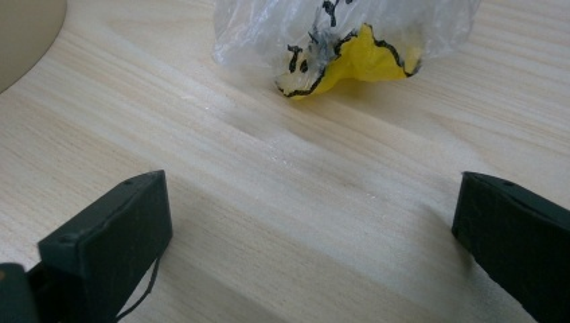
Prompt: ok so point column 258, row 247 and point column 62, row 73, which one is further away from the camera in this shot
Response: Farther: point column 62, row 73

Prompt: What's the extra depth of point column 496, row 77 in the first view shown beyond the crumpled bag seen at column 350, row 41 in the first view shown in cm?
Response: 3.6cm, approximately.

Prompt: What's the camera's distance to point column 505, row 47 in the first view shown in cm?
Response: That's 13.5cm.

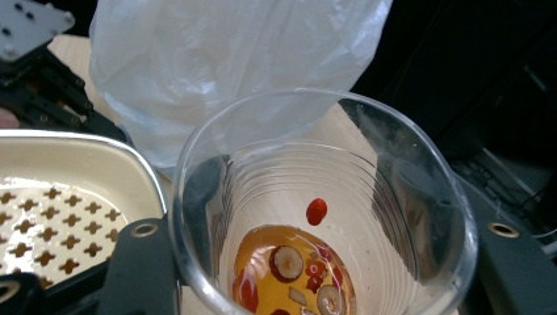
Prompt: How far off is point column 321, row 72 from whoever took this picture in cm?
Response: 22.2cm or so.

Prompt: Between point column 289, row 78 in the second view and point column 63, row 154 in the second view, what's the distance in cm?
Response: Around 15.2cm.

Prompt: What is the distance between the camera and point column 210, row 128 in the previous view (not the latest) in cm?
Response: It's about 11.6cm away.

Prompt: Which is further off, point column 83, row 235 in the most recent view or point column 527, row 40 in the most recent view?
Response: Point column 527, row 40 in the most recent view is further.

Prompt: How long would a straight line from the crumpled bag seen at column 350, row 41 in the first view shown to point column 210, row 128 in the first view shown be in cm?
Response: About 6.1cm apart.

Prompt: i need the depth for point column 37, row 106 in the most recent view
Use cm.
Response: That's 23.8cm.

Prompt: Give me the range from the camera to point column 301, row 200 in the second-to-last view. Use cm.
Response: It's 10.2cm away.

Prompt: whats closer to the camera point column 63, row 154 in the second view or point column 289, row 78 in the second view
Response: Point column 63, row 154 in the second view is closest.

